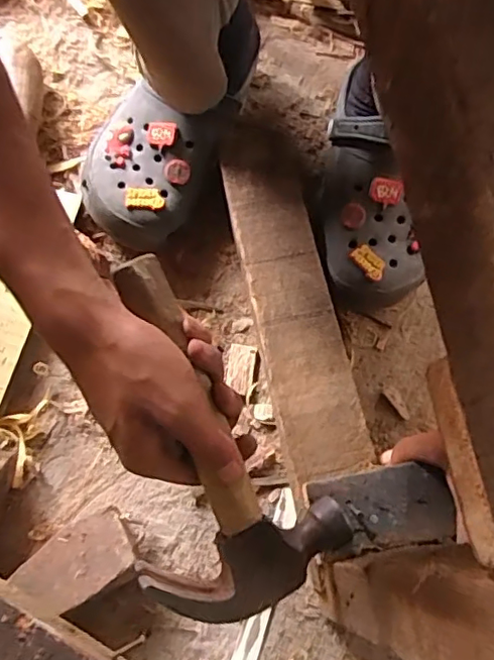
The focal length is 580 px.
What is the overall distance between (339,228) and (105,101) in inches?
11.00

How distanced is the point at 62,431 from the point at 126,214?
182 mm

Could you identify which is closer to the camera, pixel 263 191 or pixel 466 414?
pixel 466 414

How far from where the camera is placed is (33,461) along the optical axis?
0.45 metres

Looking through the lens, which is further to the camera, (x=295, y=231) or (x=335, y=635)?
(x=295, y=231)

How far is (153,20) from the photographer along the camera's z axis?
30.7cm

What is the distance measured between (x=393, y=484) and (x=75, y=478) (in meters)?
0.24

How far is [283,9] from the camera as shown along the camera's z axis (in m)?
0.63

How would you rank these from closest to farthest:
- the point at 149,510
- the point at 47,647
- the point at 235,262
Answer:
the point at 47,647 → the point at 149,510 → the point at 235,262

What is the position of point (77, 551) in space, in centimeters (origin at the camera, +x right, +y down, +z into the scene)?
(-11.7, 15.2, 40.1)

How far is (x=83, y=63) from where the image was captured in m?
0.60

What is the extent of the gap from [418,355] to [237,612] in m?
0.27

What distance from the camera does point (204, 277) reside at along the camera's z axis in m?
0.52

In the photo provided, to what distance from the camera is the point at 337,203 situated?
0.50m

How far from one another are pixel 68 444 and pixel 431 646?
1.087 ft

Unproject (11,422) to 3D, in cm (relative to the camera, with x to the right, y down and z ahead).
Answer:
(-18.6, 7.3, 46.0)

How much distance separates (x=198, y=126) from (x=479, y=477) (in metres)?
0.42

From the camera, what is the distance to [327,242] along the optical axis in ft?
1.61

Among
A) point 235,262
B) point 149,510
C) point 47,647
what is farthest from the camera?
point 235,262

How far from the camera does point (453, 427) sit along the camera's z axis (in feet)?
0.51

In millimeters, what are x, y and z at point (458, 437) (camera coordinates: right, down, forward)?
(55, 28, 152)

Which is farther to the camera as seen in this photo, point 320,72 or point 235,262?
point 320,72

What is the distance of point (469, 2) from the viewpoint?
0.450 ft
